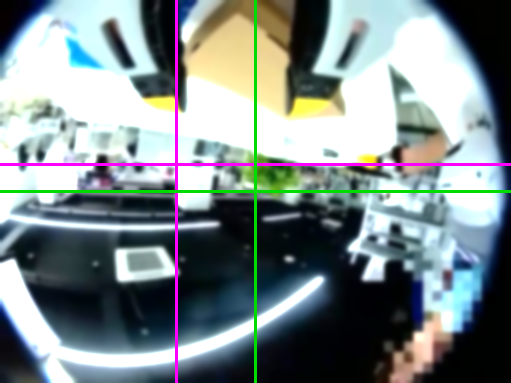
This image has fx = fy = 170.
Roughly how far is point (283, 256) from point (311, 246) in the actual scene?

1.1 m.

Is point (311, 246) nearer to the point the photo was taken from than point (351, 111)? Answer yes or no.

No.

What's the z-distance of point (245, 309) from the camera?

1.8 m.

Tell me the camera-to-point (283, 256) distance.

3.4 m.

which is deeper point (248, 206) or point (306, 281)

Point (248, 206).

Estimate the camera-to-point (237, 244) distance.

3.7 m.

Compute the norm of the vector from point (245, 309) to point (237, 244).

1.9 m.

